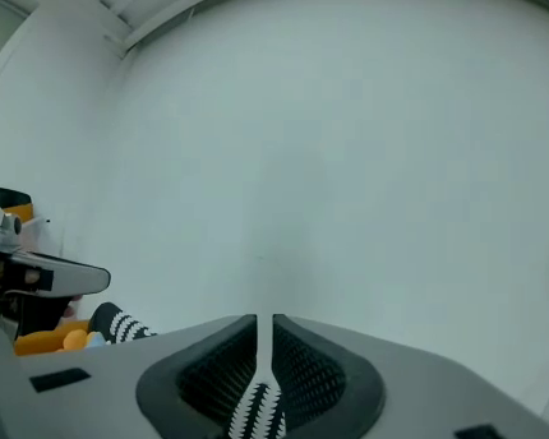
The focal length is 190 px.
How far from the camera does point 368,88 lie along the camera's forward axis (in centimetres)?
53.0

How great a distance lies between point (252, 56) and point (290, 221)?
0.802 m

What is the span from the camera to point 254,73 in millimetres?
704

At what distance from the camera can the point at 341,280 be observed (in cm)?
46.1

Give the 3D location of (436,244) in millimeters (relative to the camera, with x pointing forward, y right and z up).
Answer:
(398, 396, -60)

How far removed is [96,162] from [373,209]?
1.712m

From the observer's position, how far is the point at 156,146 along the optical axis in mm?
820

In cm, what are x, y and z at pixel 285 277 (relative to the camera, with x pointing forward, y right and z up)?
(50.8, 3.0, -15.7)

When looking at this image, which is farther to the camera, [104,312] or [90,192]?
[90,192]

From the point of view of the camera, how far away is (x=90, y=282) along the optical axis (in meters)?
0.138

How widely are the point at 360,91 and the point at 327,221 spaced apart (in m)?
0.447

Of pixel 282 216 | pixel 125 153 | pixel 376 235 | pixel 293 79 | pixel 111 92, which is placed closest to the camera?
pixel 376 235

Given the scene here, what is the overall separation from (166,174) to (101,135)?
3.622 feet

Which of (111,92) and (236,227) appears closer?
(236,227)

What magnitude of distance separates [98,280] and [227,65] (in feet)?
3.379

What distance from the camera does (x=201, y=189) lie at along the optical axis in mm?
664

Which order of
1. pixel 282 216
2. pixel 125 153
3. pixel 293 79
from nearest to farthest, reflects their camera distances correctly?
1. pixel 282 216
2. pixel 293 79
3. pixel 125 153

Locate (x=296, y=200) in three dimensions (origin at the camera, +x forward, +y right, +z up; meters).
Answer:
(0.539, 0.063, 0.052)

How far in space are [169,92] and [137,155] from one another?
0.408 m

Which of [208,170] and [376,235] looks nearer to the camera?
[376,235]

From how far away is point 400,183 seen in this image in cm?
45.4

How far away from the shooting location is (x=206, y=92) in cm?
78.0

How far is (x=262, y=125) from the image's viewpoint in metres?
0.631
